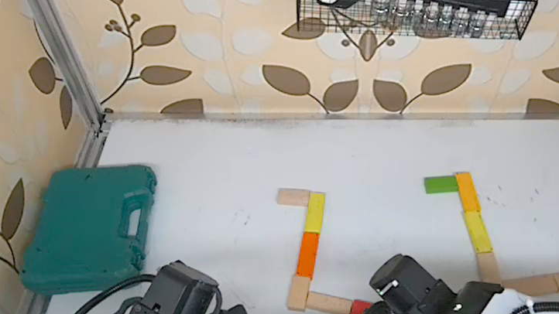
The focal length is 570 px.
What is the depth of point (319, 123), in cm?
123.0
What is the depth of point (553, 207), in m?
1.083
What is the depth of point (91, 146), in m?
1.245
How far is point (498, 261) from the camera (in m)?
1.003
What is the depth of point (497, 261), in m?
1.003
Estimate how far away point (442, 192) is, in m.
1.103
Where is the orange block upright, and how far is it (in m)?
(306, 262), 1.006 m
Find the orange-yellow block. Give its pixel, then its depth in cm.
(466, 184), 110.1 cm
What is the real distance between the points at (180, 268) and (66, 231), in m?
0.528
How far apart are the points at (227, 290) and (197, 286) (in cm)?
41.0
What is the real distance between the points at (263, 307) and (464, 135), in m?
0.560
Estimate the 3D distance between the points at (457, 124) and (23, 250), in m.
0.864
